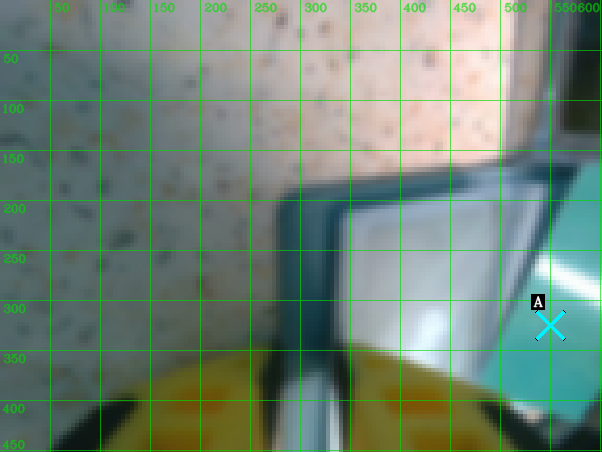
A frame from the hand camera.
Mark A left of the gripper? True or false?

False

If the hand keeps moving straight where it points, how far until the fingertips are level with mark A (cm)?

Something like 2.3 cm.

